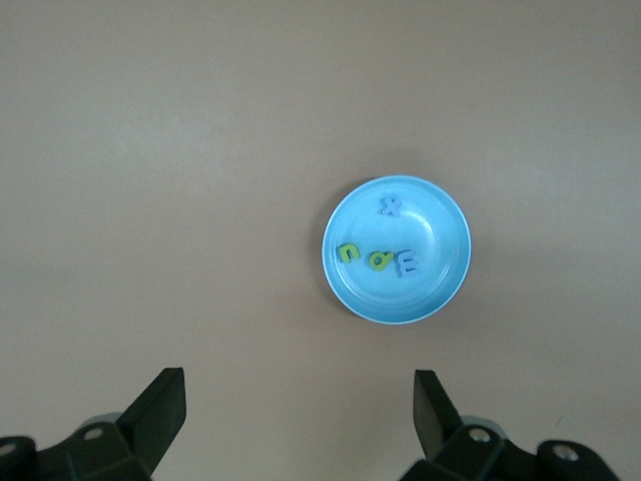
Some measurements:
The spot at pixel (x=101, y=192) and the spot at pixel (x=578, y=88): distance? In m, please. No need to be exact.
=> 0.66 m
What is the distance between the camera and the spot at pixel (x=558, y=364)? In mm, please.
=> 584 mm
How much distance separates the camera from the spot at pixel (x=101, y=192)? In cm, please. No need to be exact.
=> 51 cm
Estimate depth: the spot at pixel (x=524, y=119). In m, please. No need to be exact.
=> 0.53 m
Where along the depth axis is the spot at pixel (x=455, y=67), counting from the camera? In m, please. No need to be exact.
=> 0.52 m
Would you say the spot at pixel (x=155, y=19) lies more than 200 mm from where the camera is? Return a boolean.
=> True
